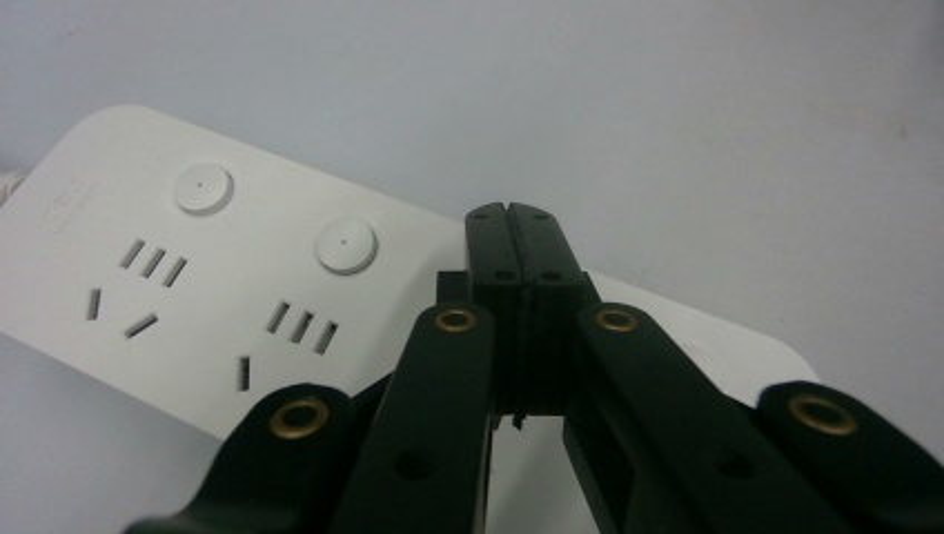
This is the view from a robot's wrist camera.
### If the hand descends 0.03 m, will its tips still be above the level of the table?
Yes

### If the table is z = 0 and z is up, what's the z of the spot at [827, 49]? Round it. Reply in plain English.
It's 0.00 m up.

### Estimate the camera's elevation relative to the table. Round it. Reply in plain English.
The camera is at 0.14 m.

